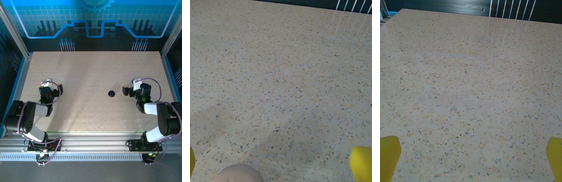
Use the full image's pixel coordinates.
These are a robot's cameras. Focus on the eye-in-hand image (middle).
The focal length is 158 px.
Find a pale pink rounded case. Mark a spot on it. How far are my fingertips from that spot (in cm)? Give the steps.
Where the fingertips would meet: at (271, 154), depth: about 9.3 cm
Pale pink rounded case: at (238, 180), depth: about 13.0 cm
Forward = object depth - fingertip depth = 13.0 - 9.3 = 3.7 cm
Right of the fingertips: about -2.7 cm
Down from the fingertips: about 3.6 cm
Total distance = sqrt(forward^2 + right^2 + down^2) = sqrt(3.7^2 + (-2.7)^2 + 3.6^2) = 5.8 cm
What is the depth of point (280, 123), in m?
0.187
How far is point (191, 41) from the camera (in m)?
0.289
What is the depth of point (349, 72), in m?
0.243
